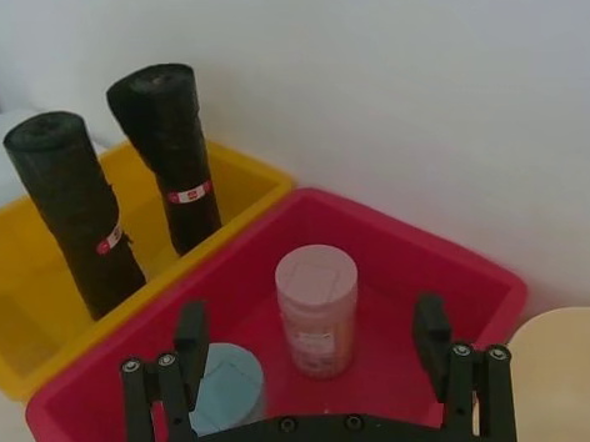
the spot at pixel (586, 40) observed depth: 219 mm
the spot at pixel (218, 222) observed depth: 408 mm
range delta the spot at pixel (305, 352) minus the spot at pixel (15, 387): 48 mm
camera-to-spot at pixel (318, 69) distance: 325 mm
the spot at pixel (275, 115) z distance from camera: 375 mm
